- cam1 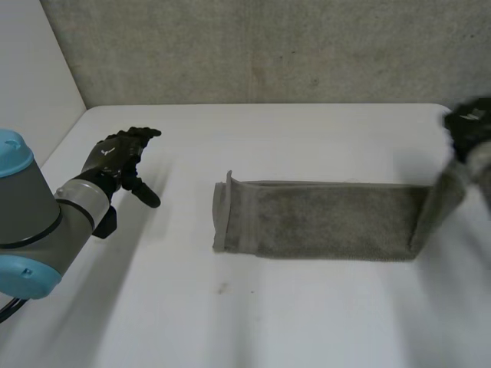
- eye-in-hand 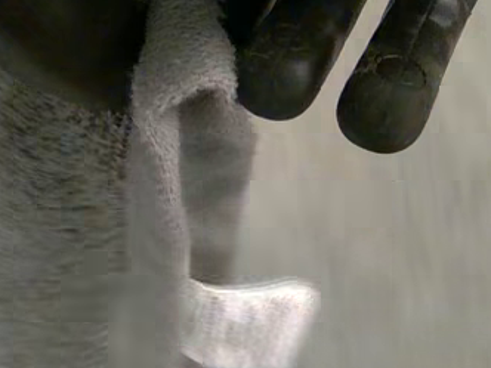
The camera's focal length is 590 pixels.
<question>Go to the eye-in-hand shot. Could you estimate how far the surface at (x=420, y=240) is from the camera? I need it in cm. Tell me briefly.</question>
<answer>The surface at (x=420, y=240) is at a depth of 63.8 cm.</answer>
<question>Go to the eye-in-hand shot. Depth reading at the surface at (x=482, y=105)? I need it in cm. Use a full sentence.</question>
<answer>From where the picture was taken, the surface at (x=482, y=105) is about 57.0 cm away.</answer>
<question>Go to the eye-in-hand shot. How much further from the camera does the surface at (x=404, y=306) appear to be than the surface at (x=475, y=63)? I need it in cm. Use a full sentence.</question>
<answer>The front-to-back separation from the surface at (x=475, y=63) back to the surface at (x=404, y=306) is 11.8 cm.</answer>
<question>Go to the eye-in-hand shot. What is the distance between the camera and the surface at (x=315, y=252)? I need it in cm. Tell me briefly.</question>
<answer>The depth at the surface at (x=315, y=252) is 66.4 cm.</answer>
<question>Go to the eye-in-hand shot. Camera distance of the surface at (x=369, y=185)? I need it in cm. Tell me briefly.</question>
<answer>The depth at the surface at (x=369, y=185) is 62.4 cm.</answer>
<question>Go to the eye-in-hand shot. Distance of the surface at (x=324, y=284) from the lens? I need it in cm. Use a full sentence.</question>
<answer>The surface at (x=324, y=284) lies at roughly 68.0 cm from the camera.</answer>
